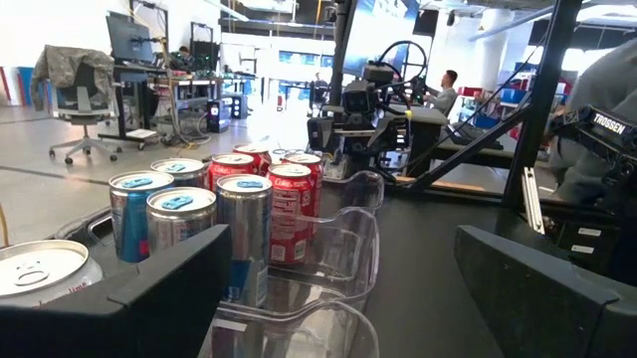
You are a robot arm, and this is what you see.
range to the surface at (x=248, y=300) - 0.328 m
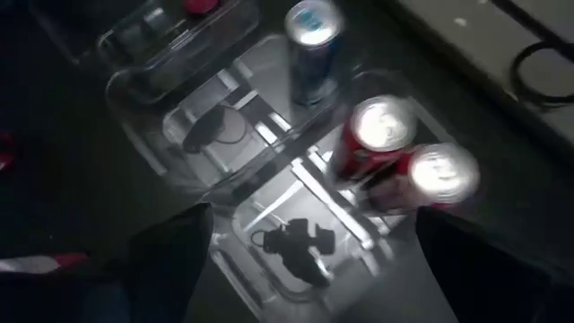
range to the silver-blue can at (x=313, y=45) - 0.277 m
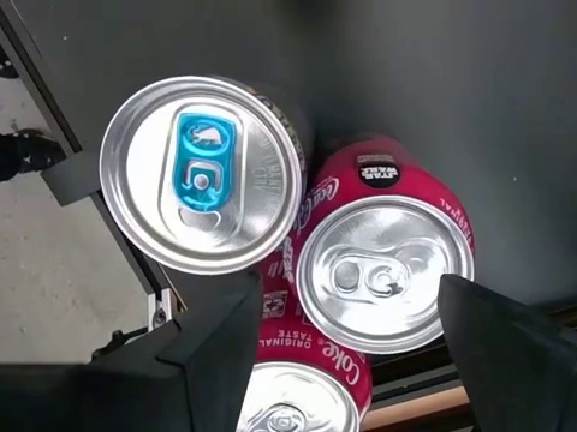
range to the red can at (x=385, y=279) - 0.123 m
